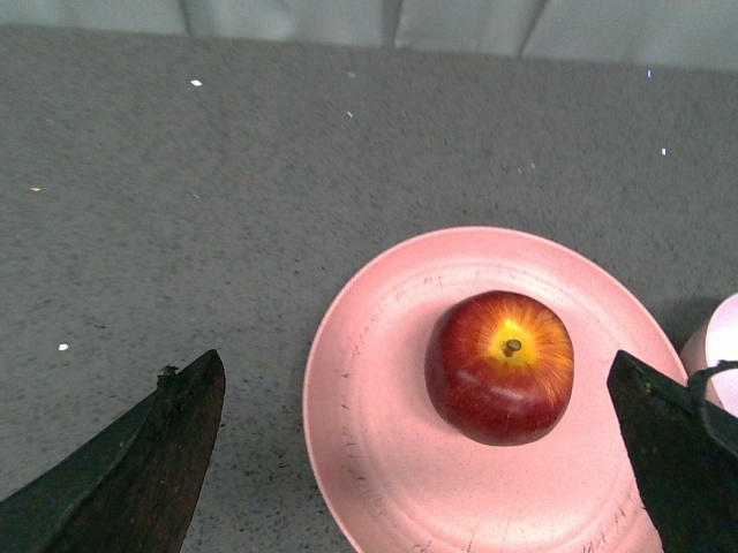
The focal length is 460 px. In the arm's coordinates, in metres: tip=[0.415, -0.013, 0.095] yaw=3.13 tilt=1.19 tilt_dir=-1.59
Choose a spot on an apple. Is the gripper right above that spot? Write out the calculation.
Apple: at (501, 350)
Spot straight below the gripper: (373, 522)
Offset right in the picture ≈ 0.057 m
Offset up in the picture ≈ 0.063 m
Picture right, in the arm's axes = (cos(yaw), sin(yaw)) = (cos(3.13), sin(3.13)) = (-1.000, 0.012)
Picture up, in the arm's axes = (-sin(yaw), cos(yaw)) = (-0.012, -1.000)
Move = offset right × picture right + offset up × picture up = 0.057 × (-1.000, 0.012) + 0.063 × (-0.012, -1.000) = (-0.058, -0.062) m
Target = tip + move = (0.415, -0.013) + (-0.058, -0.062) = (0.357, -0.075) m
Distance to move = √((-0.058)² + (-0.062)²) = 0.085 m
Lined up (within 0.02 m)? 0.085 ≥ 0.02, so no
